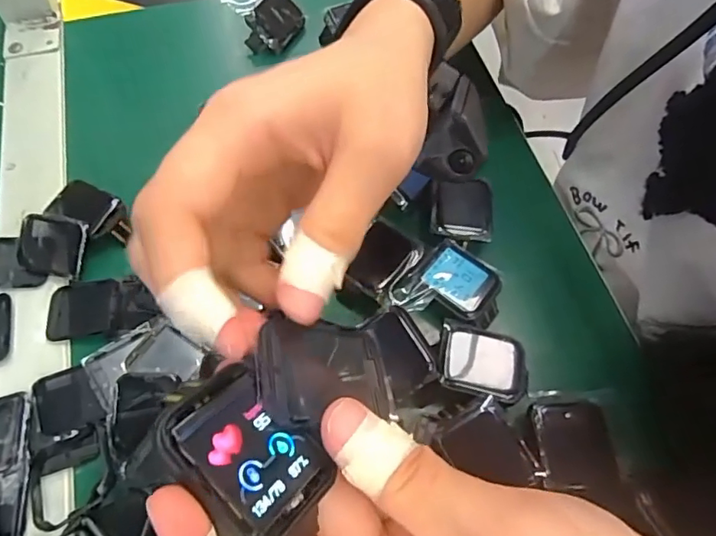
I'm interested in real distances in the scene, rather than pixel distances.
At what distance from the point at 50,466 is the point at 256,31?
30.7 centimetres

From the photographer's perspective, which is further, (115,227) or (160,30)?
(160,30)

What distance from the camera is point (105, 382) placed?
0.838ft

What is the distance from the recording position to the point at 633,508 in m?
0.23

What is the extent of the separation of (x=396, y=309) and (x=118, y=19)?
0.33 metres

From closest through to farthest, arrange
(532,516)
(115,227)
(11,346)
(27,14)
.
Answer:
1. (532,516)
2. (11,346)
3. (115,227)
4. (27,14)

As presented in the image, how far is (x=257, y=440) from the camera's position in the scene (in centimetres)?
13.4

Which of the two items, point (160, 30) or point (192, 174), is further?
point (160, 30)

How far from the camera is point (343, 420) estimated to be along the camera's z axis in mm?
138

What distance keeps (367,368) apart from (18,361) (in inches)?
8.10

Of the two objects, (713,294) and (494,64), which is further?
(494,64)

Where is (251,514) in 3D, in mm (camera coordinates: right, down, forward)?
(-26, 59, 122)

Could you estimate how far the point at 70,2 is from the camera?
0.39 m

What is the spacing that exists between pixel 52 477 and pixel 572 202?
0.33 m

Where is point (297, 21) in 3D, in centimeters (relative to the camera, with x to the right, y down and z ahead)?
(-4.6, -18.5, 38.4)

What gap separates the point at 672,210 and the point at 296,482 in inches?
8.26

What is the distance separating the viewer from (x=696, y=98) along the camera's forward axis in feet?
0.73

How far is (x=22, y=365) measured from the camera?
10.24 inches

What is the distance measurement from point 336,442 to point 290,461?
0.01m

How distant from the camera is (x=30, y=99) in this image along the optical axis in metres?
0.35

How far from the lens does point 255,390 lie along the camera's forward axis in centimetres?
14.3

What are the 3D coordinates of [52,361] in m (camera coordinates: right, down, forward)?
(-0.161, 0.049, 0.264)

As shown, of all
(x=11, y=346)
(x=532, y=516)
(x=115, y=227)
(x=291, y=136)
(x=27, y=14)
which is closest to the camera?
(x=532, y=516)
